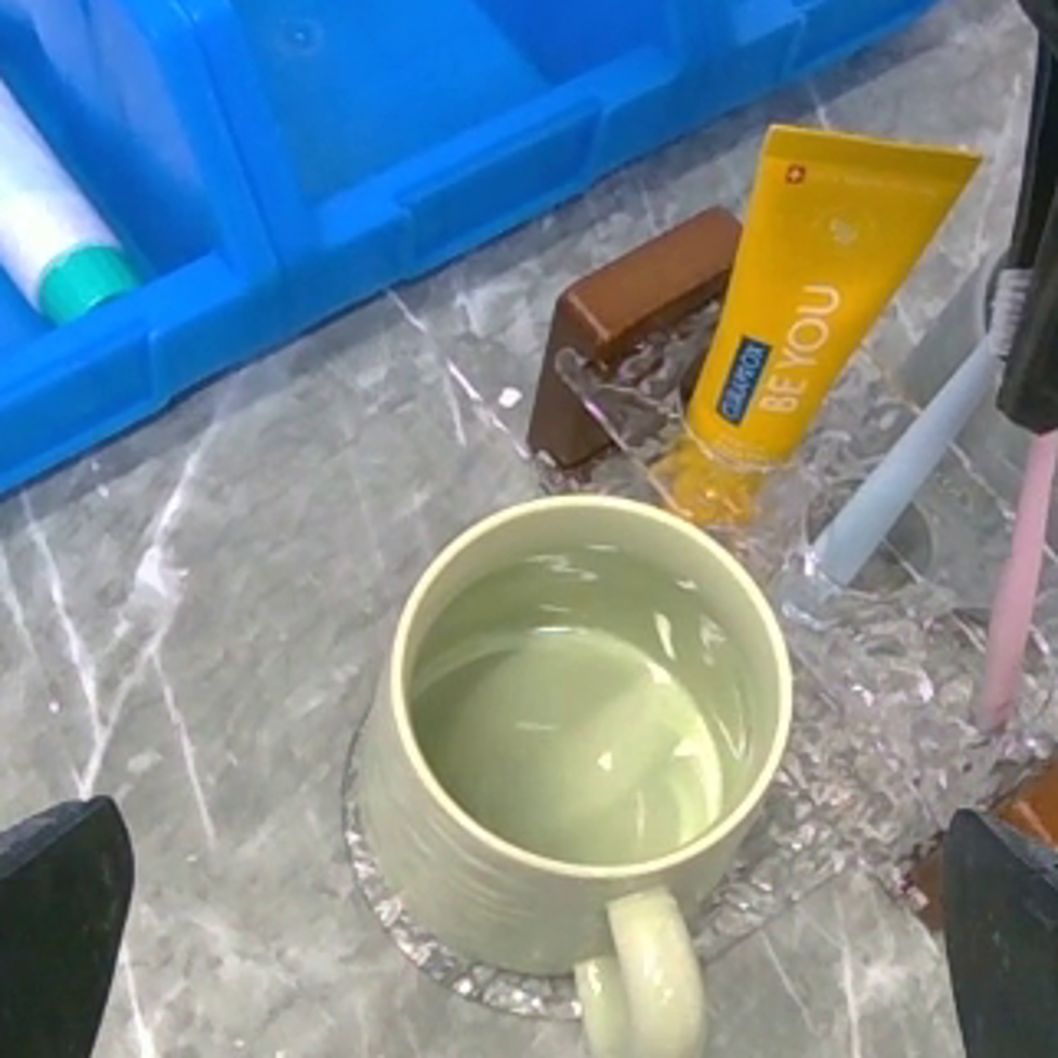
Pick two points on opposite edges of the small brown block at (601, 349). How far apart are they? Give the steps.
True span ~ 8.6 cm
Endpoints: (530, 449), (699, 214)
Span in pixels = sqrt((699 - 530)**2 + (449 - 214)**2) = 289 px
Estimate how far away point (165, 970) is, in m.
0.365
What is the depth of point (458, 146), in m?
0.409
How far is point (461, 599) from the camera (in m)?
0.346
